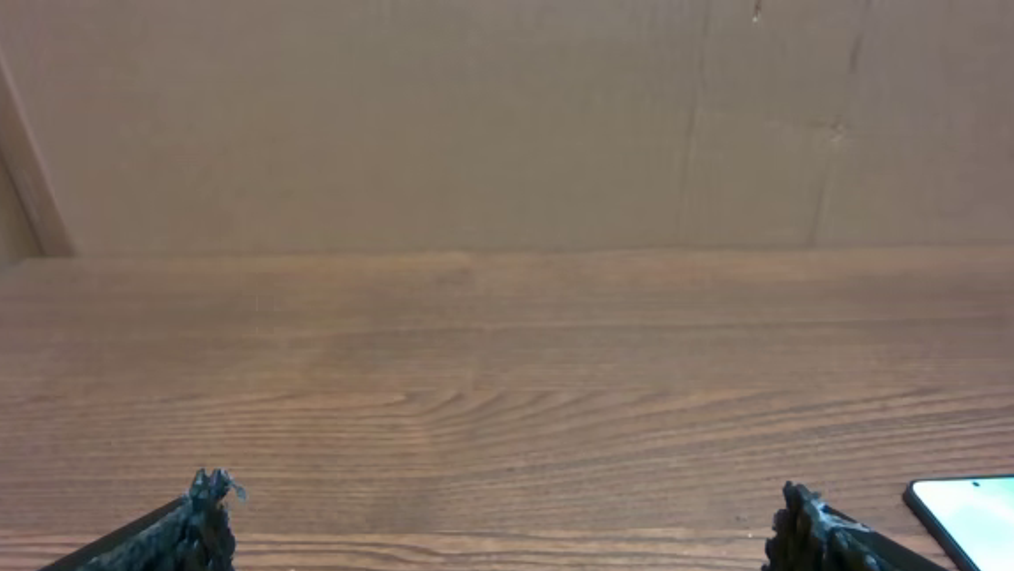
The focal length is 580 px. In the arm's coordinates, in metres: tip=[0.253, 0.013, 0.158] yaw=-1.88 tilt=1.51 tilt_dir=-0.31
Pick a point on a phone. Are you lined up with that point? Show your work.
Phone: pixel (995, 518)
Spot straight below the gripper: below the image
Gap right in the image ≈ 0.249 m
Gap up in the image ≈ 0.138 m
Image right, in the arm's axes = (cos(yaw), sin(yaw)) = (cos(-1.88), sin(-1.88)) = (-0.304, -0.953)
Image up, in the arm's axes = (-sin(yaw), cos(yaw)) = (0.953, -0.304)
Move = gap right × image right + gap up × image up = 0.249 × (-0.304, -0.953) + 0.138 × (0.953, -0.304) = (0.056, -0.279) m
Target = tip + move = (0.253, 0.013) + (0.056, -0.279) = (0.309, -0.266) m
Distance to move = √(0.056² + (-0.279)²) = 0.285 m
Lined up (within 0.02 m)? 0.285 ≥ 0.02, so no
